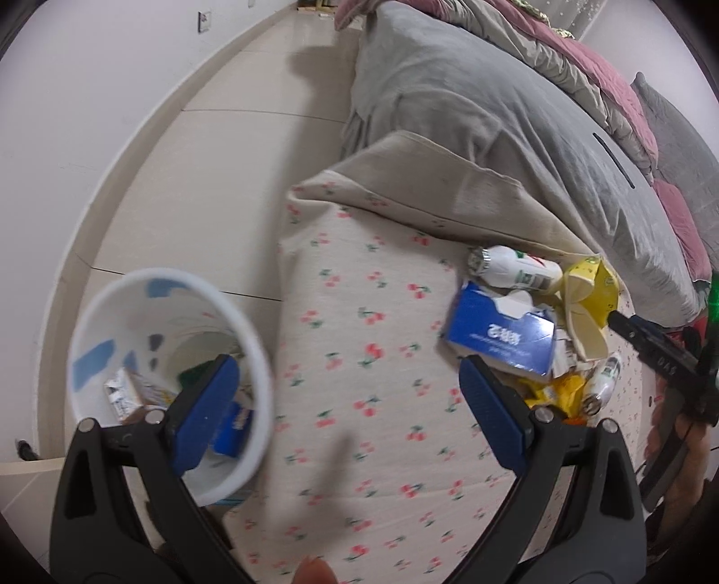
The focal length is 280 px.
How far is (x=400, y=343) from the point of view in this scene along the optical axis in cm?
19.5

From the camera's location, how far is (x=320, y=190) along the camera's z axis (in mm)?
226

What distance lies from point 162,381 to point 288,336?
250 millimetres

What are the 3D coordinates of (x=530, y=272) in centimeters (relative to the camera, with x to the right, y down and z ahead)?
(16.2, -1.0, 20.8)

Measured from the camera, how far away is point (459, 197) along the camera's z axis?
18.9 cm

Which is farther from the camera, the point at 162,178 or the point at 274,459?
the point at 162,178

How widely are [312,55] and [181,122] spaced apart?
71.6 cm

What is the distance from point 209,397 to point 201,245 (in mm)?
519

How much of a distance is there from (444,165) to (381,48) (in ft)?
1.201

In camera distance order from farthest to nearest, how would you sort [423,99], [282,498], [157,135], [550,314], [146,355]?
1. [157,135]
2. [146,355]
3. [550,314]
4. [423,99]
5. [282,498]

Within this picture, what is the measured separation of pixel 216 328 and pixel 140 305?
0.408ft

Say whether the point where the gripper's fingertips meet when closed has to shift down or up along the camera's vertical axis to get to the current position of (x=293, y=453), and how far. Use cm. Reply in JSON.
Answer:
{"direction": "down", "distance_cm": 7.4}

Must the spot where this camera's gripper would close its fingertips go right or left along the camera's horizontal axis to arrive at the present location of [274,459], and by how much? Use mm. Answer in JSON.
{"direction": "left", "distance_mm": 48}

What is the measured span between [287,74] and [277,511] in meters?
1.194

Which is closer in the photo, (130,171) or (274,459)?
(274,459)

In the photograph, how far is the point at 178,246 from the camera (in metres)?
0.500

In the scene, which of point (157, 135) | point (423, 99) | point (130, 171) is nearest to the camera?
point (423, 99)

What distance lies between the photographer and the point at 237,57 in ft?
2.781

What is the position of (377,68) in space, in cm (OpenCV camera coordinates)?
(4.9, -36.3, 36.3)

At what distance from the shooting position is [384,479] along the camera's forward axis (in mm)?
155

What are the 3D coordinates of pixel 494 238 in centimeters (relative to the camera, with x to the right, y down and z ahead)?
(12.8, -4.0, 21.7)

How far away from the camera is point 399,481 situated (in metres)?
0.156

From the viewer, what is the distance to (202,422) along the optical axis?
0.071 m

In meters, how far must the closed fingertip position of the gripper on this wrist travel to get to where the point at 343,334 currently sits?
0.057

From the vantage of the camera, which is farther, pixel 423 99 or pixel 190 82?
pixel 190 82

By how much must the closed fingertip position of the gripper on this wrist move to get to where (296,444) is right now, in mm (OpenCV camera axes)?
(-33, 68, 23)

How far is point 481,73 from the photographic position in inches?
6.16
